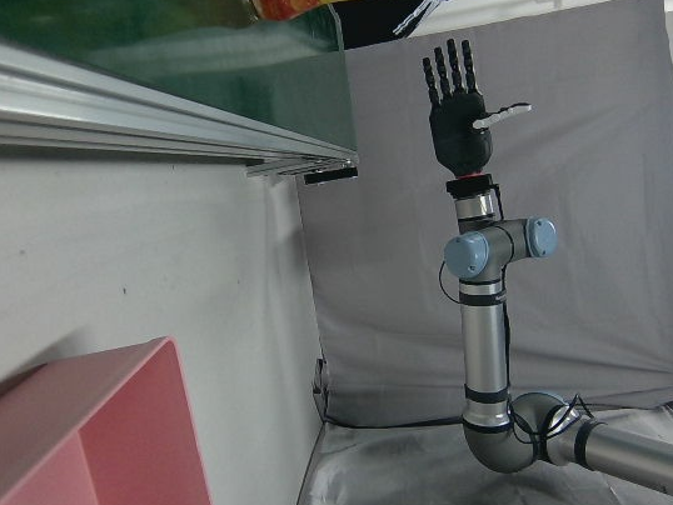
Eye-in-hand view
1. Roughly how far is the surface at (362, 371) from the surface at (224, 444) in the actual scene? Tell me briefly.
2.7 feet
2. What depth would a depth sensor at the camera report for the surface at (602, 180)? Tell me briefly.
Somewhere near 4.7 feet.
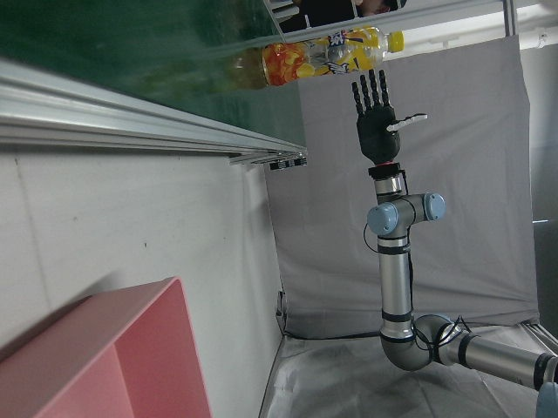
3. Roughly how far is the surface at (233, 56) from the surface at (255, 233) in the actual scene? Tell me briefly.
2.8 feet
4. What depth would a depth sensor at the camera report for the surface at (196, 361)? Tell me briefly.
Somewhere near 1.6 feet.
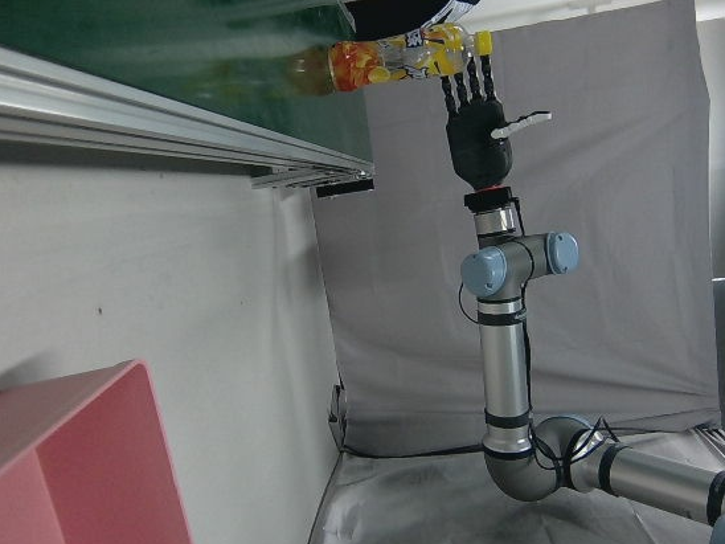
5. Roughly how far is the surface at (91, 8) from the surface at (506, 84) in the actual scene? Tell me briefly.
4.2 feet
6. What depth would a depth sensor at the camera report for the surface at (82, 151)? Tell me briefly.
Somewhere near 1.9 feet.
